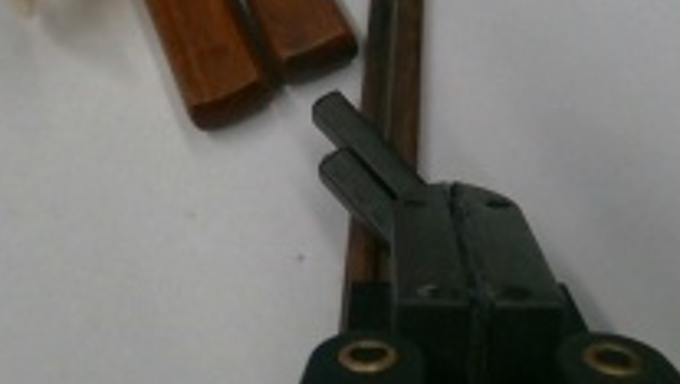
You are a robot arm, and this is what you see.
Q: distance from camera to pixel (609, 14) in cm? Just the number.
A: 13.8
Q: What's the depth of pixel (4, 241) in this frame in cm? Just the number.
A: 13.2
Q: What's the z-distance of pixel (307, 316) from the camera in cm? Just the number.
A: 12.0
Q: What depth would a depth sensor at the camera report for pixel (241, 50) in cm? Just the number.
A: 13.2
Q: What's the range from the camera to pixel (57, 77) in cm? Just the number.
A: 14.5
